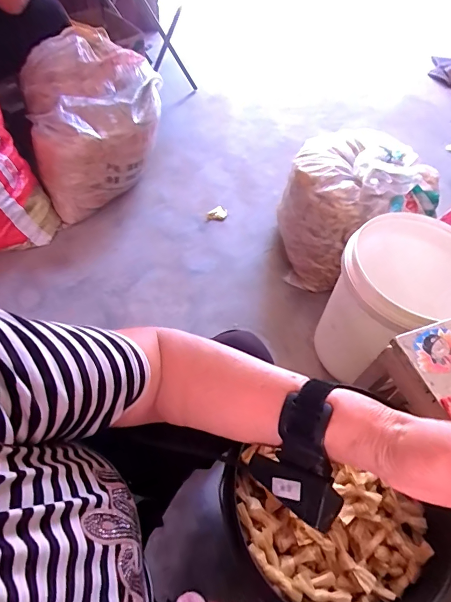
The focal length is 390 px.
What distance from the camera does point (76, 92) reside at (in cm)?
112.9

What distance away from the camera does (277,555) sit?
52.8 cm

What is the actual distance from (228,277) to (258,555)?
76.1 centimetres

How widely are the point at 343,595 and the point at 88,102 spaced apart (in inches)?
49.16

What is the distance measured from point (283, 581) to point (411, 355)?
1.129 feet

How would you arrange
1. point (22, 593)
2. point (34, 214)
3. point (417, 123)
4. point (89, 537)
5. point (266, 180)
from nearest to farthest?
1. point (22, 593)
2. point (89, 537)
3. point (34, 214)
4. point (266, 180)
5. point (417, 123)

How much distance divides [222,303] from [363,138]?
0.62 meters

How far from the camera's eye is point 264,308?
1192mm

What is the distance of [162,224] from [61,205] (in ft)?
1.02

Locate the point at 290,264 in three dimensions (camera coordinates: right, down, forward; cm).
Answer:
(19.9, -11.3, 119.9)

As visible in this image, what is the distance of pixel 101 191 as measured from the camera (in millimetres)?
1189

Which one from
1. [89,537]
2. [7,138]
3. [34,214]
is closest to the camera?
[89,537]

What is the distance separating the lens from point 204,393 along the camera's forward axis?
32.5cm

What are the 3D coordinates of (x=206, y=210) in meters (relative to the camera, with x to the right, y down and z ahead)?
(-0.061, -0.299, 1.287)

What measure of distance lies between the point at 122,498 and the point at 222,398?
0.11 metres

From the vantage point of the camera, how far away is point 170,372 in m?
0.33

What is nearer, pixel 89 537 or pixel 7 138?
pixel 89 537

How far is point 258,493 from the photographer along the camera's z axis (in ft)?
1.87

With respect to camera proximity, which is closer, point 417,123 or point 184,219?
point 184,219

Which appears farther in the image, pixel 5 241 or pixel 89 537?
pixel 5 241

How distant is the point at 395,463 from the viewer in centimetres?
24.4

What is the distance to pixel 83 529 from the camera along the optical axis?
257 millimetres

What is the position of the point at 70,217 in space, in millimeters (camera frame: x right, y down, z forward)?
(-488, -262, 1231)
